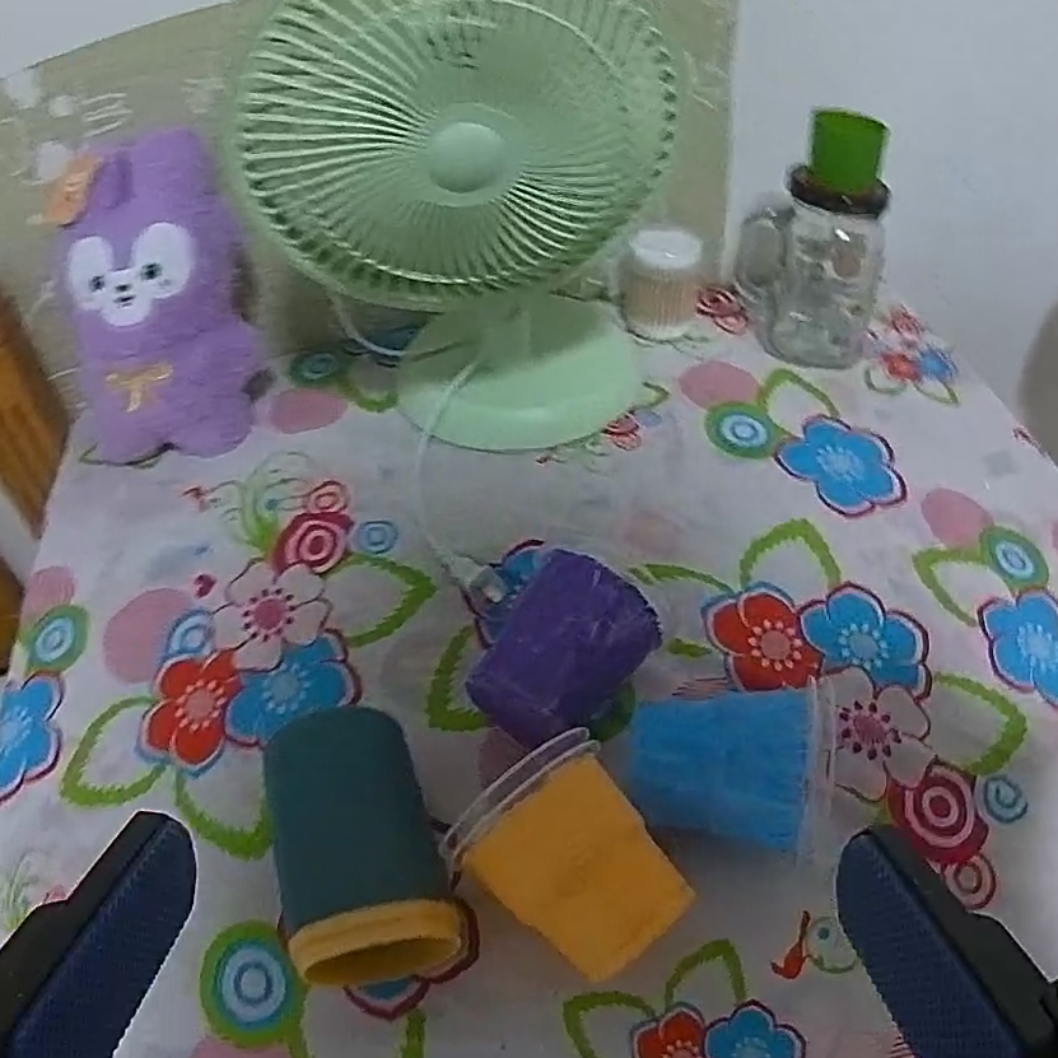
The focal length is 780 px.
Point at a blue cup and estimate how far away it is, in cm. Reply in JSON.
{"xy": [728, 759], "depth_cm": 29.0}
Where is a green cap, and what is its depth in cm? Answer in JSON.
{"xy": [848, 152], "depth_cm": 41.5}
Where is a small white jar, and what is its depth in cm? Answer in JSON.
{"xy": [665, 282], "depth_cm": 52.8}
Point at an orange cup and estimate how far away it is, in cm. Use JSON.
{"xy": [582, 867], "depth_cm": 26.7}
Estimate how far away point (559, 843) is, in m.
0.270
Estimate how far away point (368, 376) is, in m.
0.562
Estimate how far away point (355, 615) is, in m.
0.421
